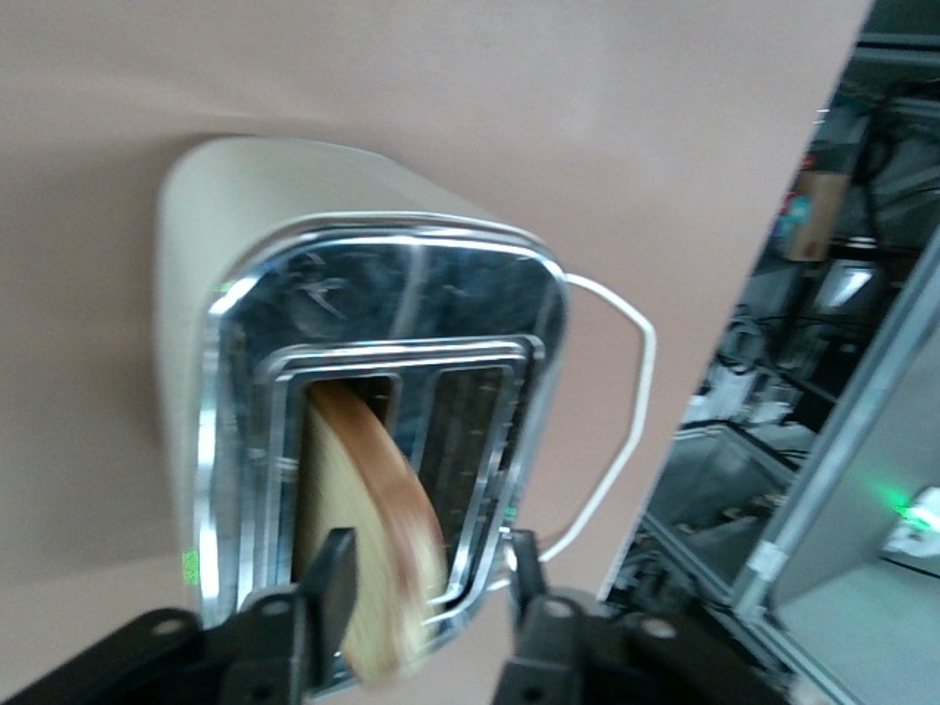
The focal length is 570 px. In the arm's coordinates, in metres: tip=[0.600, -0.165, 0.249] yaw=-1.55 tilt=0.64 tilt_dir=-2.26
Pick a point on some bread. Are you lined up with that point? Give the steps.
Bread: at (375, 514)
Spot straight below the gripper: (399, 504)
Error right in the image ≈ -0.007 m
Error up in the image ≈ -0.002 m
Image right, in the arm's axes = (cos(yaw), sin(yaw)) = (cos(-1.55), sin(-1.55)) = (0.021, -1.000)
Image up, in the arm's axes = (-sin(yaw), cos(yaw)) = (1.000, 0.021)
Move = error right × image right + error up × image up = -0.007 × (0.021, -1.000) + (-0.002) × (1.000, 0.021) = (-0.002, 0.007) m
New position = tip + move = (0.600, -0.165) + (-0.002, 0.007) = (0.598, -0.158) m
Distance to move = √((-0.002)² + 0.007²) = 0.007 m
Lined up (within 0.02 m)? 0.007 < 0.02, so yes
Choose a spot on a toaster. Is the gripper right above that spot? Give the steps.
Toaster: at (222, 250)
Spot straight below the gripper: (399, 504)
Error right in the image ≈ -0.029 m
Error up in the image ≈ 0.072 m
Image right, in the arm's axes = (cos(yaw), sin(yaw)) = (cos(-1.55), sin(-1.55)) = (0.021, -1.000)
Image up, in the arm's axes = (-sin(yaw), cos(yaw)) = (1.000, 0.021)
Move = error right × image right + error up × image up = -0.029 × (0.021, -1.000) + 0.072 × (1.000, 0.021) = (0.071, 0.031) m
New position = tip + move = (0.600, -0.165) + (0.071, 0.031) = (0.671, -0.134) m
Distance to move = √(0.071² + 0.031²) = 0.077 m
Lined up (within 0.02 m)? 0.077 ≥ 0.02, so no
